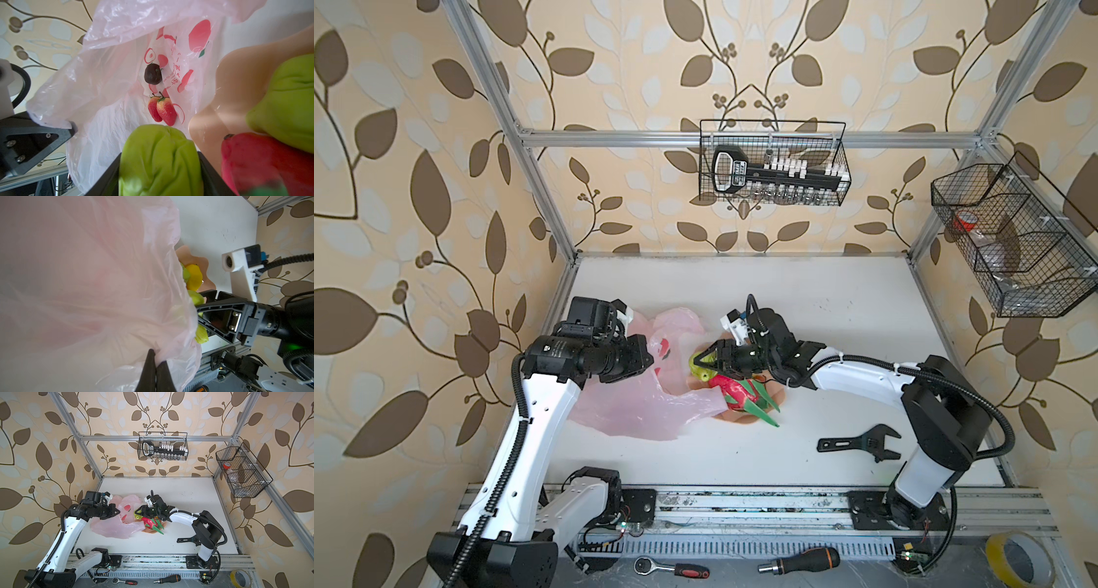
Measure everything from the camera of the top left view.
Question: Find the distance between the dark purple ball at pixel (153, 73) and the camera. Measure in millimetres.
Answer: 335

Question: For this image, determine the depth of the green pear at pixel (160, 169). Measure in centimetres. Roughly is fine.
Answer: 7

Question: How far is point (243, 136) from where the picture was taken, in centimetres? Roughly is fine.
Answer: 10

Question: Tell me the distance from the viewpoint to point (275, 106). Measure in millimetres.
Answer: 84

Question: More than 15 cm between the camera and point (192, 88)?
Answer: yep

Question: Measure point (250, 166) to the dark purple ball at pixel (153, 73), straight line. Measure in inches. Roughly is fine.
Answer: 11

